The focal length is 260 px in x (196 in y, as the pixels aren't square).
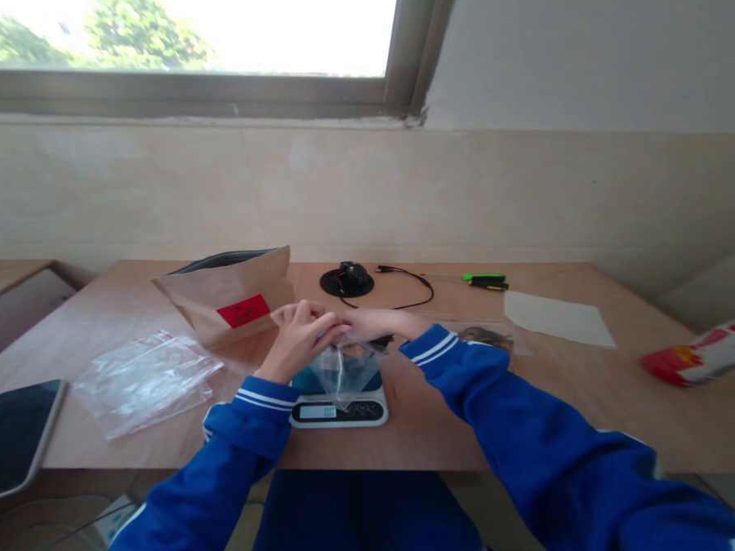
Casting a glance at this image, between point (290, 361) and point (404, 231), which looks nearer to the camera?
point (290, 361)

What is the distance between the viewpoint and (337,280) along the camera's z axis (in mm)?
581

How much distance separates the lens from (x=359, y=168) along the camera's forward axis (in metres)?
0.515

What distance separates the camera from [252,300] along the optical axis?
1.171ft

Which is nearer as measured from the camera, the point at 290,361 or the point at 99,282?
the point at 290,361

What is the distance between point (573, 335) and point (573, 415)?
368mm

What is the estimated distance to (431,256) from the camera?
0.714m

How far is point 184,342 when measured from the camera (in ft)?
1.299

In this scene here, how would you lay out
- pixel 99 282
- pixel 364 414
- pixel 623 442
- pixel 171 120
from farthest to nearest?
pixel 99 282 → pixel 171 120 → pixel 364 414 → pixel 623 442

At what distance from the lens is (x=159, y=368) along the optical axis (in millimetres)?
356

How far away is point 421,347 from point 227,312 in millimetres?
263

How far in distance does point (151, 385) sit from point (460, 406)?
409 millimetres

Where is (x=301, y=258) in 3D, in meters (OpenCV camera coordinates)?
(-0.175, -0.058, 0.667)

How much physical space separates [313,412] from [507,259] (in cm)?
65.5

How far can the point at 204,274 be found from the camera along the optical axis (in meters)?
0.288

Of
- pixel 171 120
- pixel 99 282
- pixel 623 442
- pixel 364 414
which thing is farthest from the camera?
pixel 99 282

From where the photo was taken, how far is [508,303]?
0.593 m

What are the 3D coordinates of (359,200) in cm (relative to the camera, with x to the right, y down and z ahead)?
(-2.1, -21.5, 57.1)

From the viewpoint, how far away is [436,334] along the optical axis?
285mm

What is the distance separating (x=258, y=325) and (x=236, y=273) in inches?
7.98

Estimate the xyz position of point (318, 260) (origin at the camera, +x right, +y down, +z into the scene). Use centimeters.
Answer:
(-13.1, -5.3, 67.4)

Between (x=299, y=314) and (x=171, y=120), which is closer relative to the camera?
(x=299, y=314)

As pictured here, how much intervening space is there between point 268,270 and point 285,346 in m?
0.140
